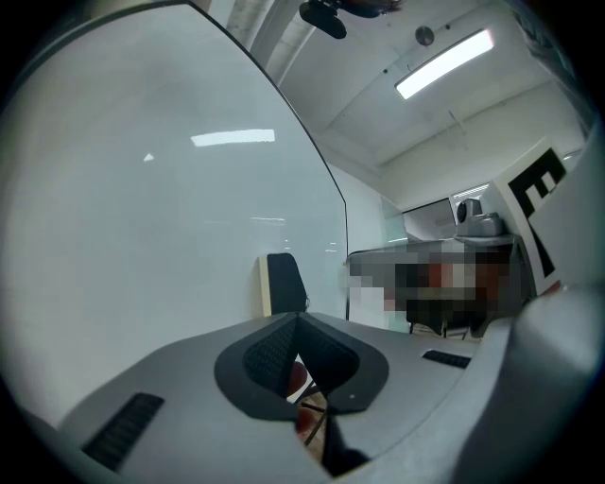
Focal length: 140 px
between the spot at pixel (284, 139) and the spot at pixel (333, 272) which is further from camera
A) the spot at pixel (284, 139) B) the spot at pixel (333, 272)
Answer: B
distance from camera to the spot at pixel (172, 207)?
A) 69 millimetres B) 42 millimetres C) 115 millimetres
Answer: C
How big is the depth gap between the spot at pixel (288, 222) and the spot at pixel (227, 160)?
A) 65 millimetres B) 140 millimetres
Answer: B
Which is nearer to the camera, would you say: the spot at pixel (388, 203) or the spot at pixel (197, 251)?
A) the spot at pixel (197, 251) B) the spot at pixel (388, 203)
Answer: A
What's the straight distance from the spot at pixel (288, 222) over to the spot at pixel (197, 251)?
A) 204 millimetres B) 139 millimetres
Answer: A
